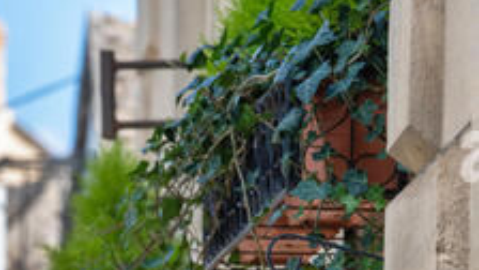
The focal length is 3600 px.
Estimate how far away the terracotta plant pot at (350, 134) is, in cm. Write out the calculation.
Edge pixels: (374, 91), (374, 186)
Physical size ≈ 19.8 cm
Size in pixels = 186 - 91 = 95 px
Distance = focal length · physical size / size in pixels = 3600 · 19.8 / 95 = 750.3 cm
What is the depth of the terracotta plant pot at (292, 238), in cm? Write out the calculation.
Edge pixels: (239, 265), (338, 205)
Physical size ≈ 26.8 cm
Size in pixels = √((338 - 239)² + (265 - 205)²) = 116 px
Distance = focal length · physical size / size in pixels = 3600 · 26.8 / 116 = 831.7 cm
